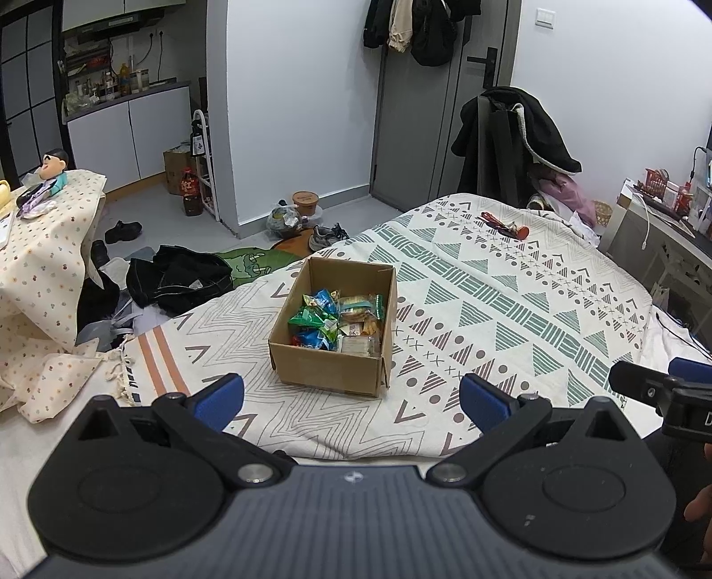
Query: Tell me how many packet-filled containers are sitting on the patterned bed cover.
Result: One
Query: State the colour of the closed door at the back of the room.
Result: The door is grey.
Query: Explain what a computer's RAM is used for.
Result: RAM temporarily holds the data and programs that a computer is actively using.
Query: How far does the camera sit from the open cardboard box at x=329, y=369?
Result: roughly 43.5 cm
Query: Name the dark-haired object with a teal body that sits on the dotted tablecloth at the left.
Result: A cartoon figurine
